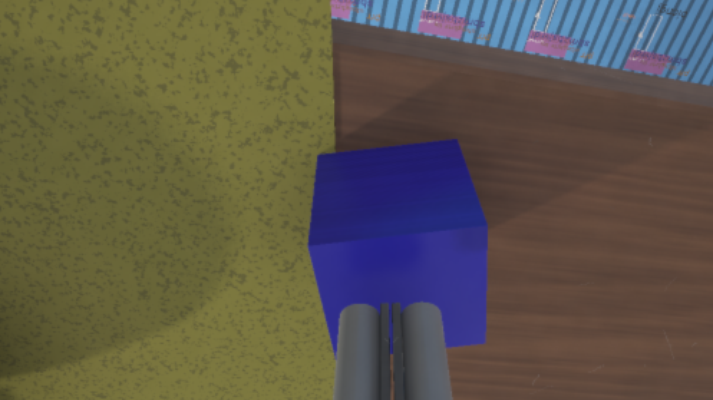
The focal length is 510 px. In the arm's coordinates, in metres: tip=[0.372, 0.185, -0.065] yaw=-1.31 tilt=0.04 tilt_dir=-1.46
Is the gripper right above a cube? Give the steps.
Cube: at (400, 235)
Spot straight below the gripper: (387, 286)
Error right in the picture ≈ 0.004 m
Error up in the picture ≈ 0.018 m
Picture right, in the arm's axes = (cos(yaw), sin(yaw)) = (cos(-1.31), sin(-1.31)) = (0.258, -0.966)
Picture up, in the arm's axes = (-sin(yaw), cos(yaw)) = (0.966, 0.258)
Move = error right × picture right + error up × picture up = 0.004 × (0.258, -0.966) + 0.018 × (0.966, 0.258) = (0.018, 0.001) m
Target = tip + move = (0.372, 0.185) + (0.018, 0.001) = (0.390, 0.186) m
Distance to move = √(0.018² + 0.001²) = 0.018 m
Lined up (within 0.02 m)? 0.018 < 0.02, so yes
